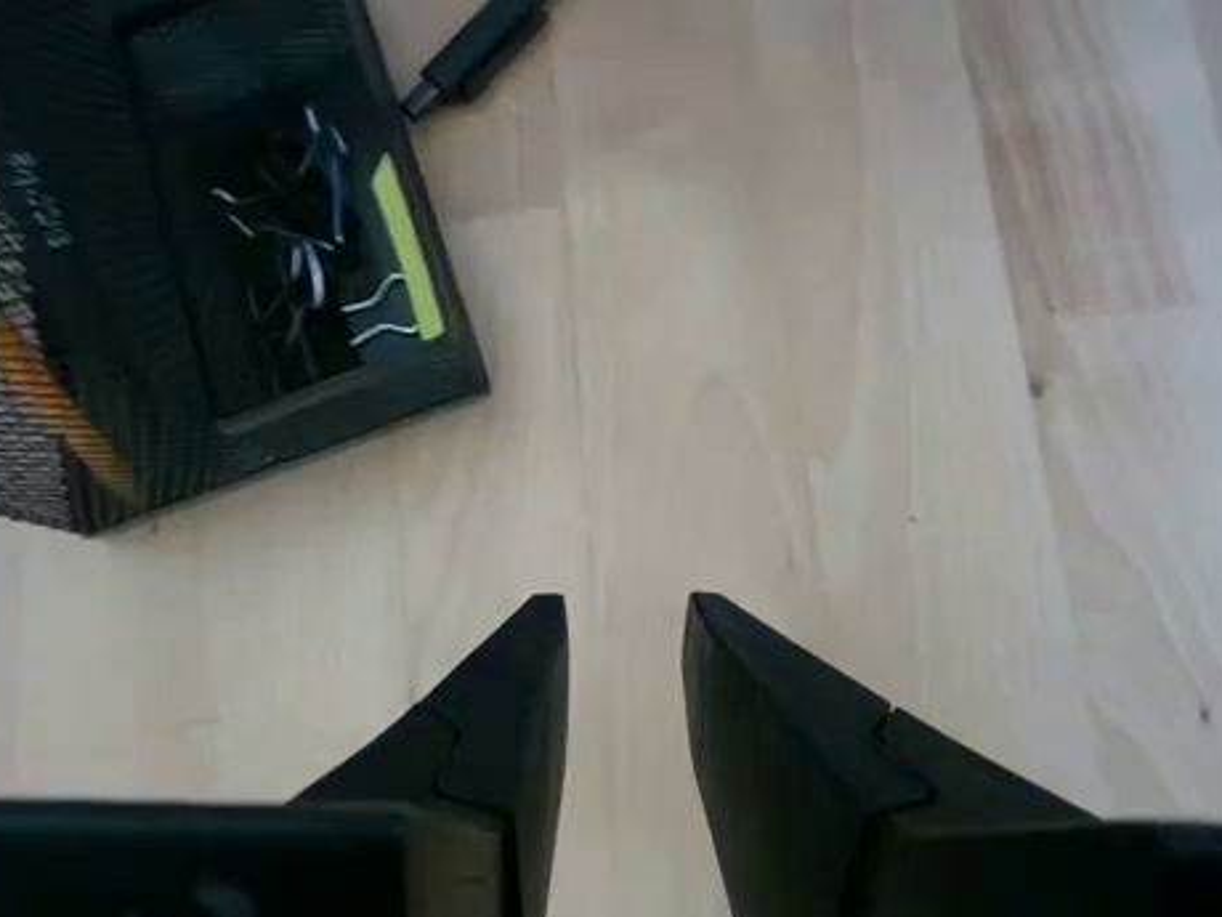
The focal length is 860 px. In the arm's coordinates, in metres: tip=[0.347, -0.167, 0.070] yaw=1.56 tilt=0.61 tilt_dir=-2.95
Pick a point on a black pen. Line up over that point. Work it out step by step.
Black pen: at (482, 41)
Going straight down, the gripper lands at: (621, 666)
Gap right in the picture ~ -0.030 m
Gap up in the picture ~ 0.152 m
Picture right, in the arm's axes = (cos(yaw), sin(yaw)) = (cos(1.56), sin(1.56)) = (0.011, 1.000)
Picture up, in the arm's axes = (-sin(yaw), cos(yaw)) = (-1.000, 0.011)
Move = gap right * picture right + gap up * picture up = -0.030 * (0.011, 1.000) + 0.152 * (-1.000, 0.011) = (-0.152, -0.028) m
Goal = tip + move = (0.347, -0.167) + (-0.152, -0.028) = (0.195, -0.195) m
Length of the move = sqrt((-0.152)**2 + (-0.028)**2) = 0.155 m
Already lined up (within 0.02 m)? 0.155 >= 0.02, so no
